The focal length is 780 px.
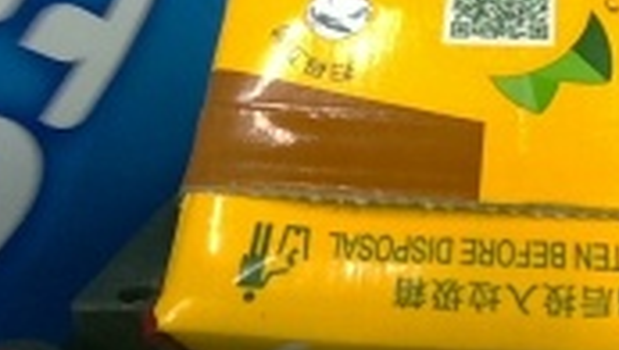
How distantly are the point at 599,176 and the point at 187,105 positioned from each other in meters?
0.06

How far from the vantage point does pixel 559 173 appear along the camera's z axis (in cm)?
6.7

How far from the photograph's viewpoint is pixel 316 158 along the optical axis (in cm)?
7.2

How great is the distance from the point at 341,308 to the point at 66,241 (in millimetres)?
39

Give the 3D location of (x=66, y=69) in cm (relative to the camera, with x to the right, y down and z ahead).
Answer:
(-2.5, -1.1, 8.8)

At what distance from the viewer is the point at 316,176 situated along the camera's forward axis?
71mm

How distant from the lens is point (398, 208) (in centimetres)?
6.8

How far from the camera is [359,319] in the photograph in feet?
0.21

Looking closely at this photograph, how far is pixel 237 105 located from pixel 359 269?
0.79 inches

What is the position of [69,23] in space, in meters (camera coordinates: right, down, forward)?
(-0.025, -0.016, 0.088)

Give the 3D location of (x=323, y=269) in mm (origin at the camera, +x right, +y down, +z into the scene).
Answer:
(1, 8, 68)

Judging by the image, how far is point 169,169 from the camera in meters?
0.10

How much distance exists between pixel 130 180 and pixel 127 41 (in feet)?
0.05

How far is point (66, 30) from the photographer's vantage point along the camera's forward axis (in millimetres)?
88

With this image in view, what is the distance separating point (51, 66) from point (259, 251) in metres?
0.03

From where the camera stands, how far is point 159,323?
0.07 meters

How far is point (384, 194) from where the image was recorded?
0.227 ft
